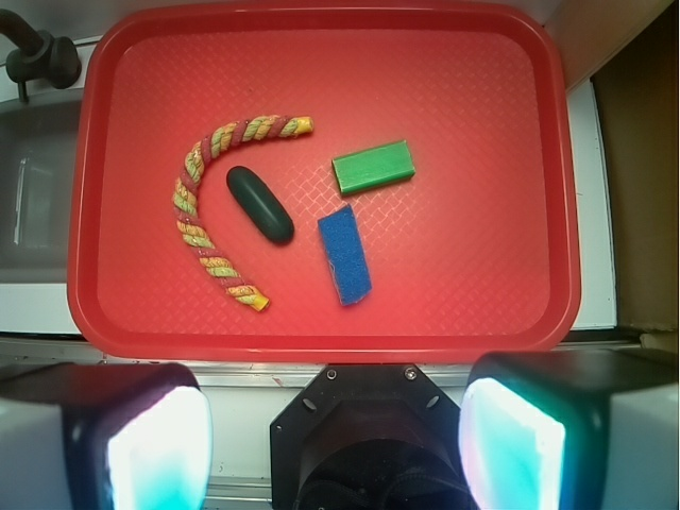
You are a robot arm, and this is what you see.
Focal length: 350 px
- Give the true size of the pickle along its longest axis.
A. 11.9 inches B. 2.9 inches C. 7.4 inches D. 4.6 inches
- B
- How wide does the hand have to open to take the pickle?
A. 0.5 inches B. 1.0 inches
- B
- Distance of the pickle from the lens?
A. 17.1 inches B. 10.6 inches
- B
